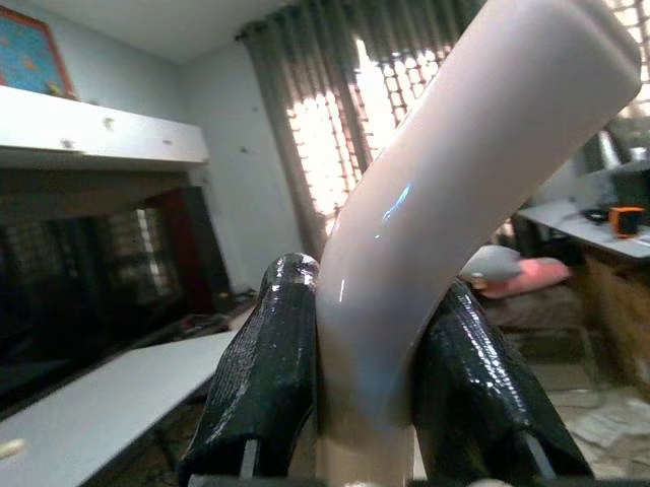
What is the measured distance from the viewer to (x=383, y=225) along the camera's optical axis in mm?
65

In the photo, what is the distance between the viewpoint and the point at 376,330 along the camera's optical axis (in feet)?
0.219

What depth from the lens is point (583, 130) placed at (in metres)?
0.065

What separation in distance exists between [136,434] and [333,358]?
937 mm

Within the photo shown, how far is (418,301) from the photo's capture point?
2.59 inches

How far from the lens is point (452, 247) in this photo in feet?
0.213

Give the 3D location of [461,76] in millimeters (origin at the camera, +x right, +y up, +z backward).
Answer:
(21, 25, -63)

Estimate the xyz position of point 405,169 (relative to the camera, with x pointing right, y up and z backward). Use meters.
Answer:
(0.013, 0.011, -0.064)

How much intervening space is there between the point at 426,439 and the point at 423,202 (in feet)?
0.127

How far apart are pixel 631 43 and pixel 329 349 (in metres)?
0.068

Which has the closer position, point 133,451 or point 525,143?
point 525,143

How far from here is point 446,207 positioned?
63 millimetres

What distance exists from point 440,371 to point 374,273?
18mm

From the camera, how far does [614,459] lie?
3.303 feet

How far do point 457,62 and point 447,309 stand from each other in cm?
4.0

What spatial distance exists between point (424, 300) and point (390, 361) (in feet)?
0.039

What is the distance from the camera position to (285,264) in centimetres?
9.3

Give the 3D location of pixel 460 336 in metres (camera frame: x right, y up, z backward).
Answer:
(0.021, -0.015, -0.063)

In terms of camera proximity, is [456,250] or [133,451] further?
[133,451]

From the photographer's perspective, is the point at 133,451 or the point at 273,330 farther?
the point at 133,451

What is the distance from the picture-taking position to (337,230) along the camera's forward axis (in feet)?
0.241
